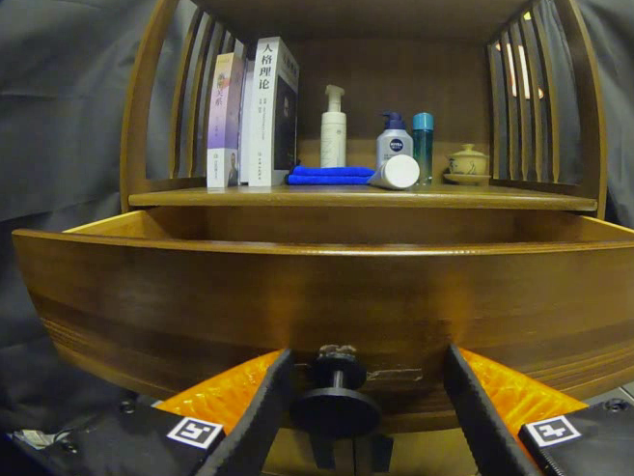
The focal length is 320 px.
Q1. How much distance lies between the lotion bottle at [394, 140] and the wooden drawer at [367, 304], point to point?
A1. about 16.9 inches

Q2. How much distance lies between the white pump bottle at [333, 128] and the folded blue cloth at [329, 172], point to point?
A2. about 4.1 inches

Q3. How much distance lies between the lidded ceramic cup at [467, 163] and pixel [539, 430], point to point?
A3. about 20.4 inches

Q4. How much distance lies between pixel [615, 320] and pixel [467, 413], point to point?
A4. about 4.8 inches

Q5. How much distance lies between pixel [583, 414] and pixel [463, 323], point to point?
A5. about 3.1 inches

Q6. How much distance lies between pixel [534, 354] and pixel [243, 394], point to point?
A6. about 5.7 inches

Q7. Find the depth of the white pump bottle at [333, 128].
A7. about 19.9 inches

